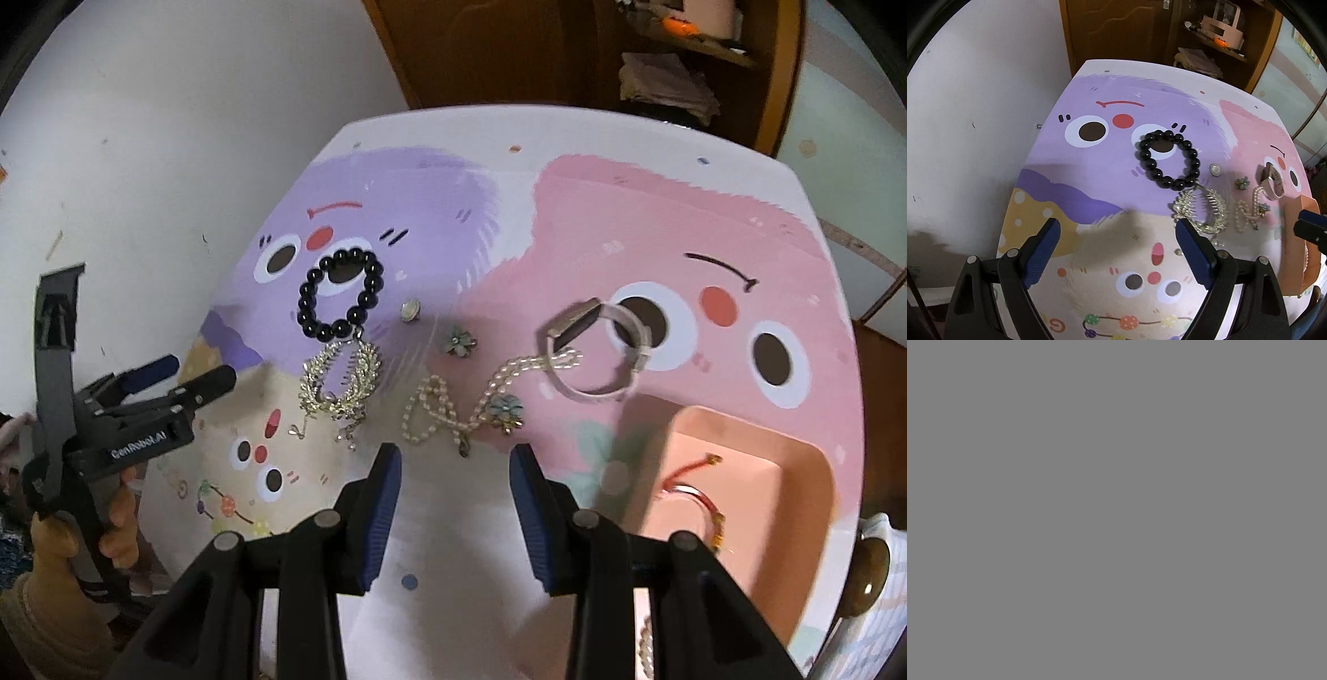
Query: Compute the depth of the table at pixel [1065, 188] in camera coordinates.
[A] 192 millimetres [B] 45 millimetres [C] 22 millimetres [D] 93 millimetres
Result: A
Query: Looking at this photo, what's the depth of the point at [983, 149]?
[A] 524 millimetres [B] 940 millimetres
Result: A
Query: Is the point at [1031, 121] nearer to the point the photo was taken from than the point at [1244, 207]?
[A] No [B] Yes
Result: A
